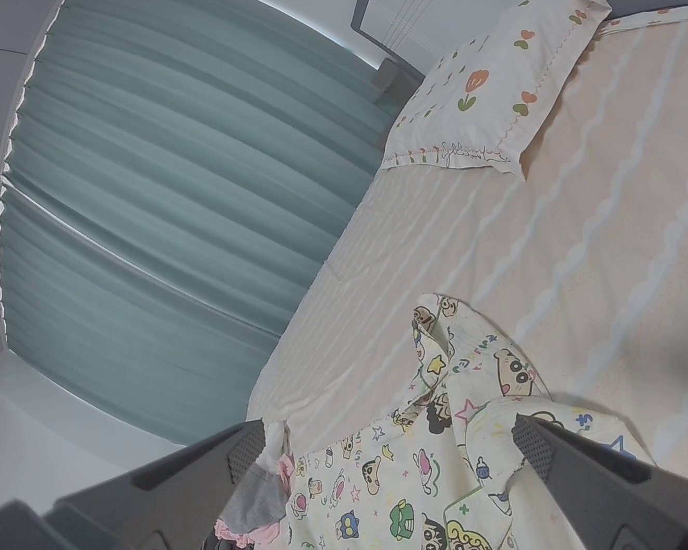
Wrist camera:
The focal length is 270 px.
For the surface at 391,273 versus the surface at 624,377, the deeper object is the surface at 391,273.
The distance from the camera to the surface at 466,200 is 40 cm.
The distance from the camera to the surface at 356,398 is 44 cm.
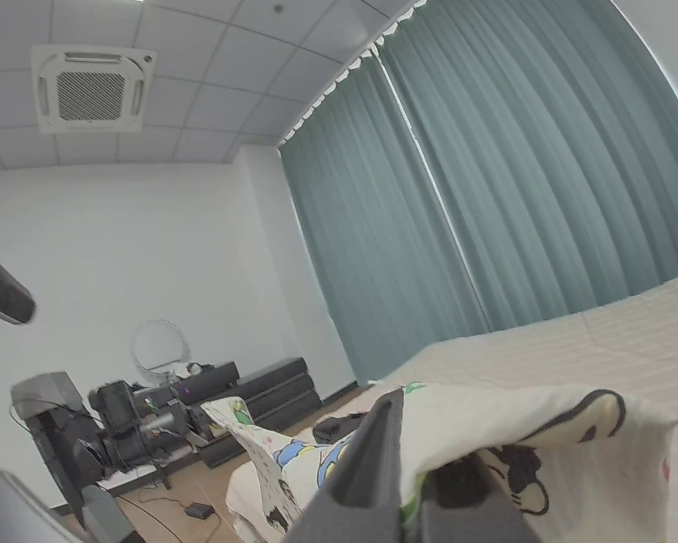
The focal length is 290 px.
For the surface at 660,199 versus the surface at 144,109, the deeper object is the surface at 144,109.
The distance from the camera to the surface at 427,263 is 213 cm.
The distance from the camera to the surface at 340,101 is 250 cm.
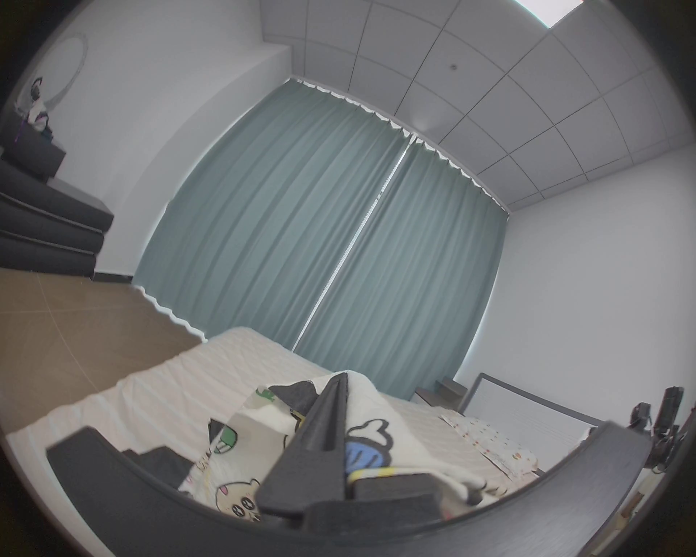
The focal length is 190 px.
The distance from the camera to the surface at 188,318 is 127 cm.
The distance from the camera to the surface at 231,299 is 135 cm.
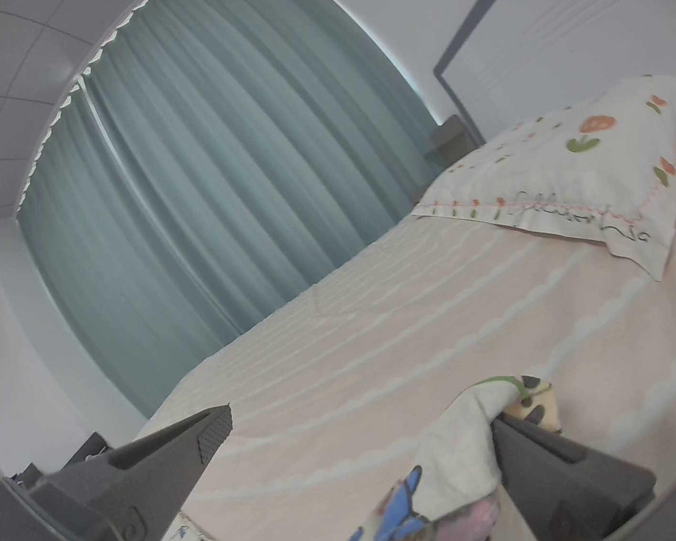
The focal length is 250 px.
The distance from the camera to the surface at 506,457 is 6 cm.
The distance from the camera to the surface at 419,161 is 127 cm.
